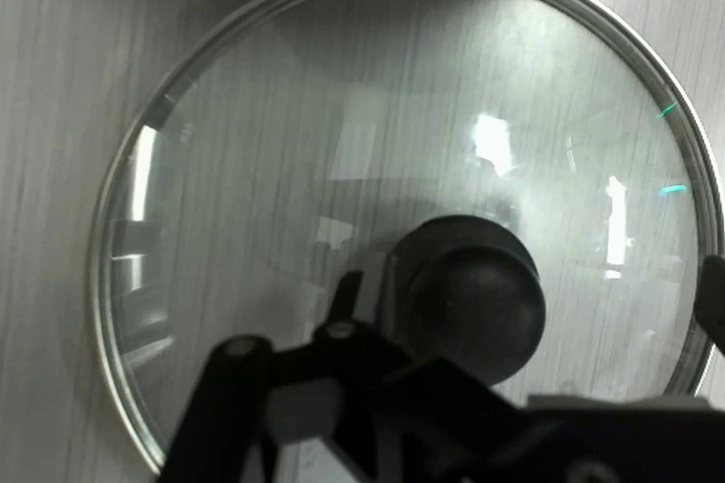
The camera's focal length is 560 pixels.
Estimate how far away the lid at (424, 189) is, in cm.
22.6
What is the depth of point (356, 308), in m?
0.127
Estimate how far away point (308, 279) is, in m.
0.222
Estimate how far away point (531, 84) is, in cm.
23.2
